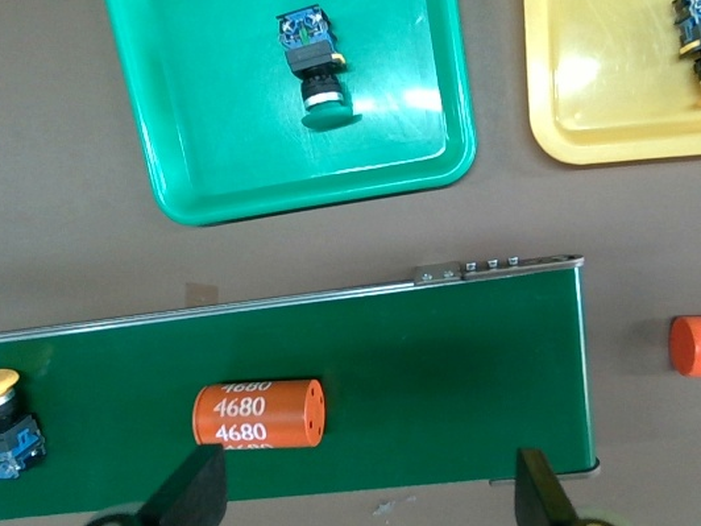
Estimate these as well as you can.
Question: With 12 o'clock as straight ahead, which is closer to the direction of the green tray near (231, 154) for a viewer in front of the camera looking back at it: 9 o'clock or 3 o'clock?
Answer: 3 o'clock

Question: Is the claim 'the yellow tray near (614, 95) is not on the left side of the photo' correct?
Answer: yes

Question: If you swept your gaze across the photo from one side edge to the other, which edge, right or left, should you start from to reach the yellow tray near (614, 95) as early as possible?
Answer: right

